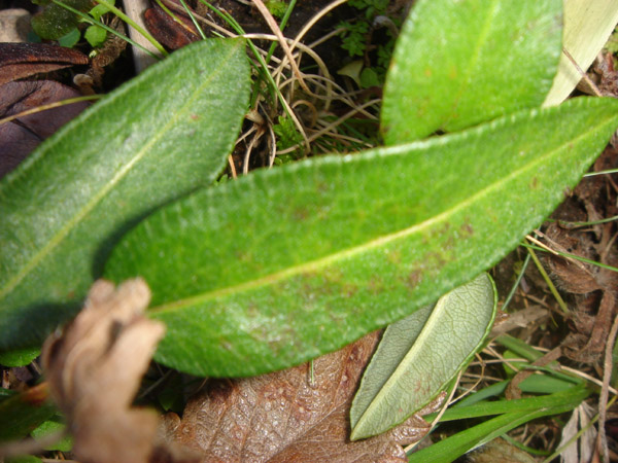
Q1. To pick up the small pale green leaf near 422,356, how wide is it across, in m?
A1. The small pale green leaf near 422,356: about 0.012 m.

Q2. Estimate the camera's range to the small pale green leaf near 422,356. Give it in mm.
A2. Around 98 mm.

